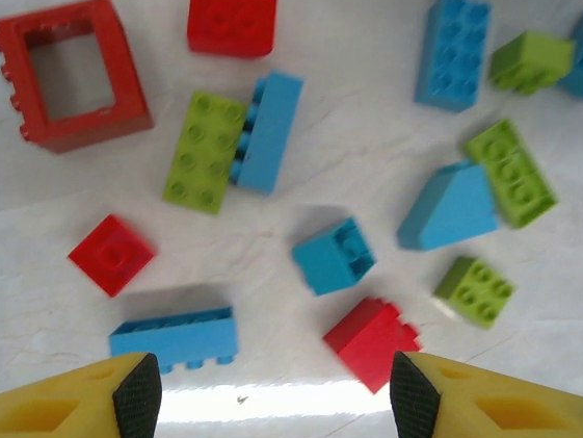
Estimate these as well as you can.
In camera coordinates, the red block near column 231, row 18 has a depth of 8.8in.
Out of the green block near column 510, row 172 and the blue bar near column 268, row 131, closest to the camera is the blue bar.
